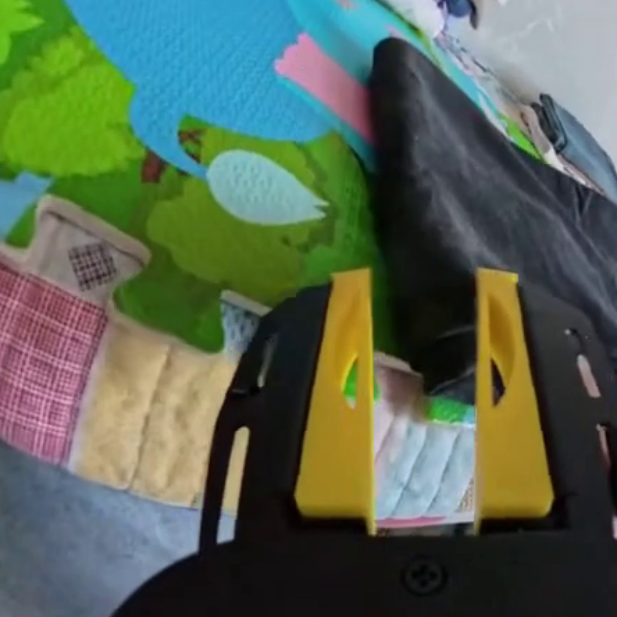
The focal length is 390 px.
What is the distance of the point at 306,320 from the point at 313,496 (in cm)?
4.7

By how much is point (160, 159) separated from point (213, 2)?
0.17m

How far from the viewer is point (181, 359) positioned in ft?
0.54

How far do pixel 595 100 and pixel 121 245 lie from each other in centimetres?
135.3

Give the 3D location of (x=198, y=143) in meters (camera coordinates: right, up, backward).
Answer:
(-0.057, 0.077, -0.181)

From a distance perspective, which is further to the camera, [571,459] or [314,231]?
[314,231]

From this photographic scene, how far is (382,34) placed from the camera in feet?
1.46

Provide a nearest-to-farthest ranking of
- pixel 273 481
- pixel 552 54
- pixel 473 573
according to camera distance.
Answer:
pixel 473 573
pixel 273 481
pixel 552 54

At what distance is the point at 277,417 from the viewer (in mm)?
82

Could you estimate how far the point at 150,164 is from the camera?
0.534ft

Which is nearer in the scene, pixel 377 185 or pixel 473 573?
pixel 473 573

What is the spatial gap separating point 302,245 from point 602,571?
0.589 feet

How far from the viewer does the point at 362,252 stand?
22.1 cm

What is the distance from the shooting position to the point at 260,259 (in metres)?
0.18

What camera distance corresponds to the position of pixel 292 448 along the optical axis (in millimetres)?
76

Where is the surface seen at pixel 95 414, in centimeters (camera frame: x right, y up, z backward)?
(-8.5, -4.1, -14.4)

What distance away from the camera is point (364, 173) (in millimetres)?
254

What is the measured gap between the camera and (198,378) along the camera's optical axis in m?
0.17

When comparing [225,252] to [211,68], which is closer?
[225,252]

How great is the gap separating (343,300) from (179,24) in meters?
0.22

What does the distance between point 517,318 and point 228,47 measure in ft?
0.80

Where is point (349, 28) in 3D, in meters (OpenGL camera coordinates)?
(0.027, 0.316, -0.376)

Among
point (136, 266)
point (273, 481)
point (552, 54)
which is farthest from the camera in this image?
point (552, 54)
